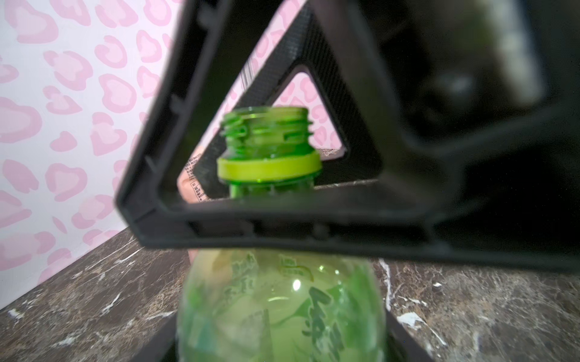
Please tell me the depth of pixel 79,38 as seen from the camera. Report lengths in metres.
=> Roughly 0.385 m
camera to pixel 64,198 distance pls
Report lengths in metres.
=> Roughly 0.385 m
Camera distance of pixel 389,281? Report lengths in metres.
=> Roughly 0.243 m
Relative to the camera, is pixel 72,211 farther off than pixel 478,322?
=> Yes
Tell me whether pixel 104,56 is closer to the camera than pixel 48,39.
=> No
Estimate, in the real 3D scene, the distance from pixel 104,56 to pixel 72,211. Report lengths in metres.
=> Roughly 0.301 m
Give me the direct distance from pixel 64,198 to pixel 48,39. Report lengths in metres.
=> Roughly 0.265 m
